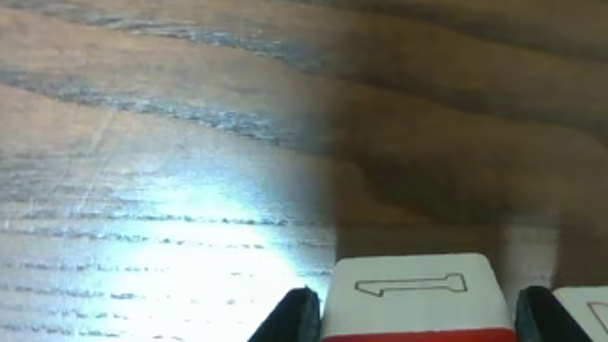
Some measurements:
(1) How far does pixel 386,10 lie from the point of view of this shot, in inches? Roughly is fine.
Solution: 4 in
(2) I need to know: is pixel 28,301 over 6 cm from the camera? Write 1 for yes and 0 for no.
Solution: 1
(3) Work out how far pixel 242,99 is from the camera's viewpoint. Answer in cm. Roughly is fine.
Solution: 12 cm
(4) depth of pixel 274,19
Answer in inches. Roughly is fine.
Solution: 4 in
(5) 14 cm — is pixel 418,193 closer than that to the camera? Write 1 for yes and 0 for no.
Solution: 1
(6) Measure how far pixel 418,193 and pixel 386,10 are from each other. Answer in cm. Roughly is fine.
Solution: 3 cm
